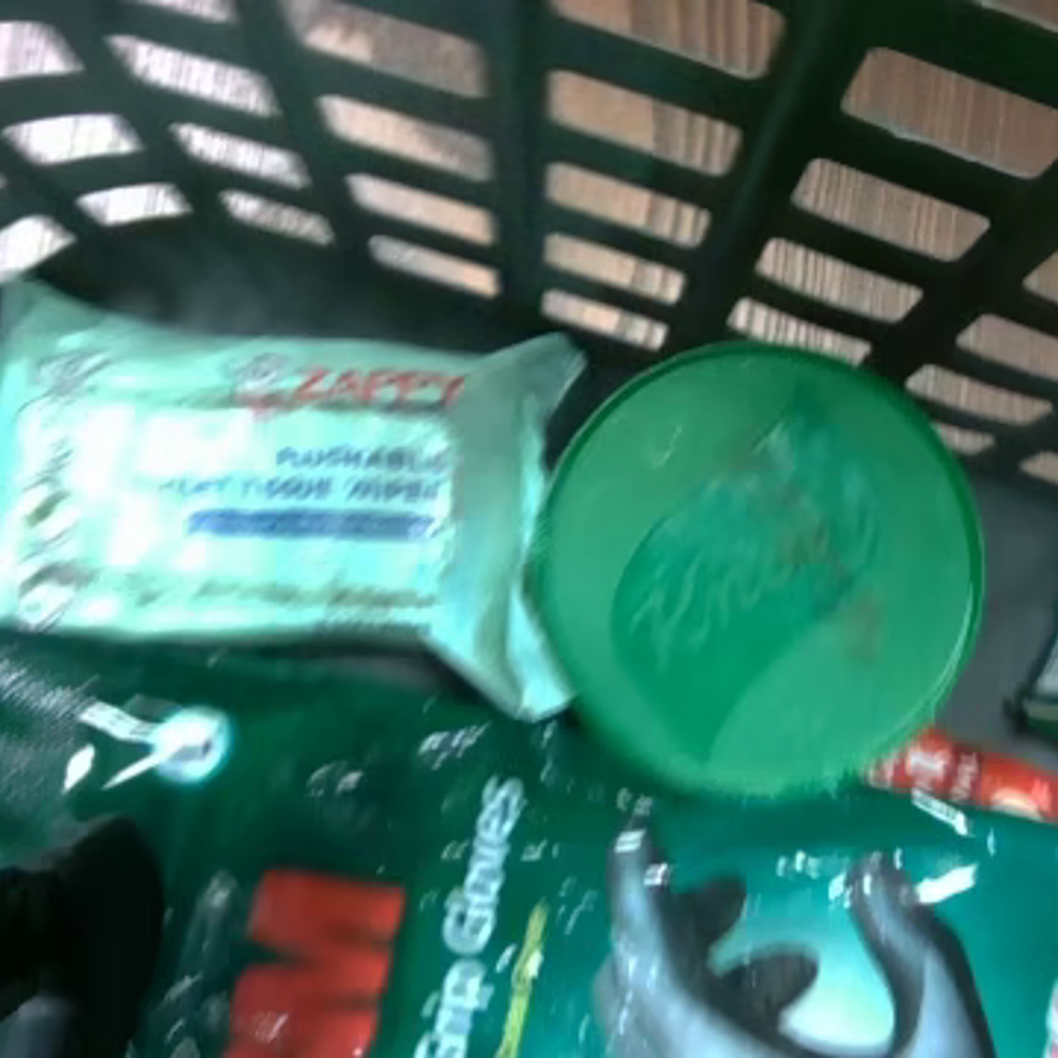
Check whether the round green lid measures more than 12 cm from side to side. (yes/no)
no

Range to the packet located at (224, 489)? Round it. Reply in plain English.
It's about 18 cm away.

